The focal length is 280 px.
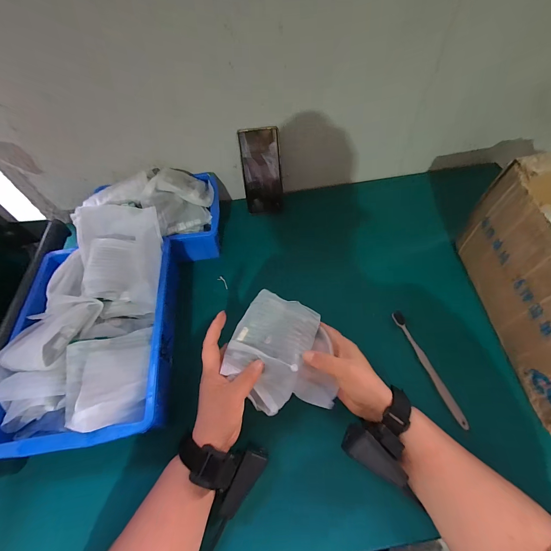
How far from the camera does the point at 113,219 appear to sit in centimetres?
43.1

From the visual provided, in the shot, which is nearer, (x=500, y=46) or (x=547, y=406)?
(x=547, y=406)

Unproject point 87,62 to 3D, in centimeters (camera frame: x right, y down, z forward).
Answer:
(-32.9, -37.3, 48.9)

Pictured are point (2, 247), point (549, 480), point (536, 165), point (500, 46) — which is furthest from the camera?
point (500, 46)

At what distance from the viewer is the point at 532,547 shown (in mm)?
245

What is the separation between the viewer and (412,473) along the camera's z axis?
0.979 feet

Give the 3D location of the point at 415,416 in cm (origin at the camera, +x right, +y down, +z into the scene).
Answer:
(15.6, 15.8, 31.2)

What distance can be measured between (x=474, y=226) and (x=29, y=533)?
2.443 ft

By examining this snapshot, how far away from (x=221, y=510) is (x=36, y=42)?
693 millimetres

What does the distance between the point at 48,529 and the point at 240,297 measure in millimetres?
372

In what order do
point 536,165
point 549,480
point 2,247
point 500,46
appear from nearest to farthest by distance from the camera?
point 549,480 → point 536,165 → point 2,247 → point 500,46

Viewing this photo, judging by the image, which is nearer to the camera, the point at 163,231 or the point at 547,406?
the point at 547,406

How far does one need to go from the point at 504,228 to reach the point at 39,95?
2.446 ft

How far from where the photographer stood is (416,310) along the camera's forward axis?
0.455 meters

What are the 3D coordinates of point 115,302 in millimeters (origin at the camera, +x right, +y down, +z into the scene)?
(-222, 37, 390)

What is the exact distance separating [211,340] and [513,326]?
41.0 centimetres

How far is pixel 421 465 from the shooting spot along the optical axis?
0.294 m

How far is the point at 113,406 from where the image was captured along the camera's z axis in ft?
1.030

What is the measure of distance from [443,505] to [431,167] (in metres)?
0.631

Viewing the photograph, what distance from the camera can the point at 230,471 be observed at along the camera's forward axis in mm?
315

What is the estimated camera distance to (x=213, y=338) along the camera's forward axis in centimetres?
34.4

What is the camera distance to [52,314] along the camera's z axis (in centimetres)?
35.1
